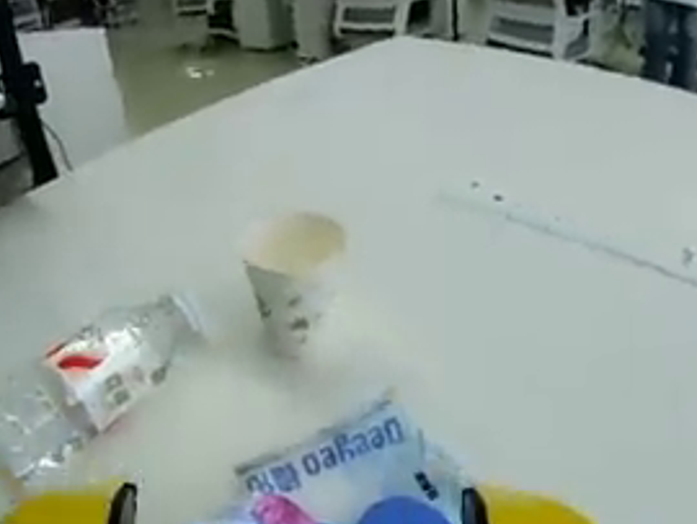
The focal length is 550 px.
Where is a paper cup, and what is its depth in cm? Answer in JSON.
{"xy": [295, 249], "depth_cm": 37.1}
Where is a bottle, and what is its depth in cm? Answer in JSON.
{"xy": [70, 396], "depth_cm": 29.6}
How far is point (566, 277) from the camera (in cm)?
40.3
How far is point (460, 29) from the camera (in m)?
3.385
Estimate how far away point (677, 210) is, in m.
0.461
